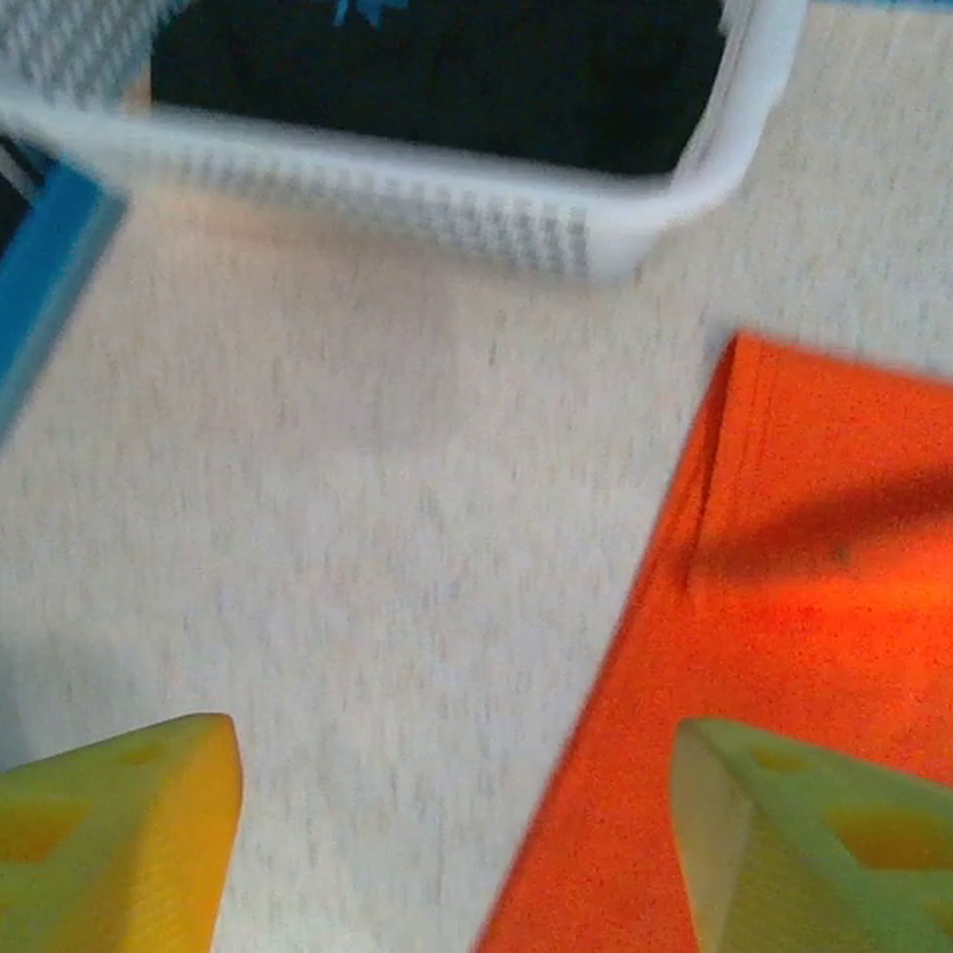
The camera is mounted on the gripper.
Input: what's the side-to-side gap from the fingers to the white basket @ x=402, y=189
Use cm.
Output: Left 2.0 centimeters.
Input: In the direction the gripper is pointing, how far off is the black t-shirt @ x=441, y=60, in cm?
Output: 32.2 centimeters.
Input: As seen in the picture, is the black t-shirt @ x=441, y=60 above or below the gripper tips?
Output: Above.
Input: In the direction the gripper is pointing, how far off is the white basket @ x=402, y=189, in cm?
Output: 23.2 centimeters.
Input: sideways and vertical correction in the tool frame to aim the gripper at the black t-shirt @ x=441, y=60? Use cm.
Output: Left 0.7 centimeters and up 8.2 centimeters.
